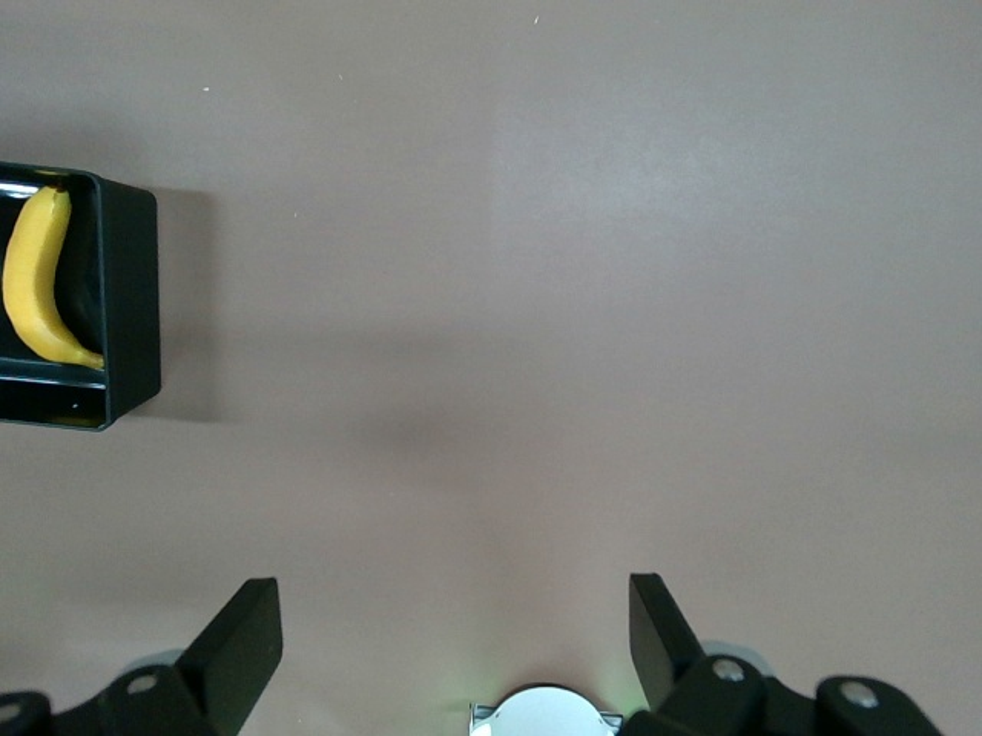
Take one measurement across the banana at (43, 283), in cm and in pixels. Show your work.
Physical size ≈ 16.4 cm
Endpoints: (26, 202), (60, 362)
Size in pixels = sqrt((60 - 26)^2 + (362 - 202)^2) = 164 px
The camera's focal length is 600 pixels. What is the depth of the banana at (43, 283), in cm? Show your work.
Depth = focal length * physical size / size in pixels = 600 * 16.4 / 164 = 60.0 cm
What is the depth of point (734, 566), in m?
0.679
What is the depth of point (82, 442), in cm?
68.5
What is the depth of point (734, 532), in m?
0.671
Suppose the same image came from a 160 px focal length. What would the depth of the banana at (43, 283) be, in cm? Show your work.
Depth = focal length * physical size / size in pixels = 160 * 16.4 / 164 = 16.0 cm
